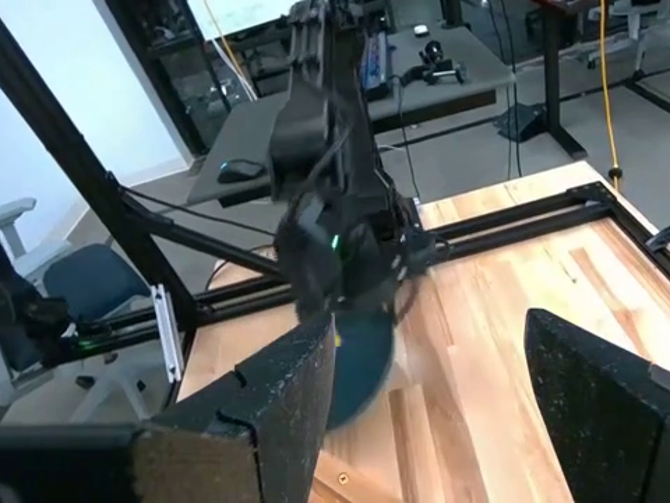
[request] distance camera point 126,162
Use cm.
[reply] 358.2 cm
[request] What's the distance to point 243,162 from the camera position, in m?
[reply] 1.105 m
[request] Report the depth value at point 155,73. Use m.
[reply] 3.465 m
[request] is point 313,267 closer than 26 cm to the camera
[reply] no
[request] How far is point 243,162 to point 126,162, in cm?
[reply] 285.1 cm
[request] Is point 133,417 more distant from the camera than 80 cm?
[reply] yes
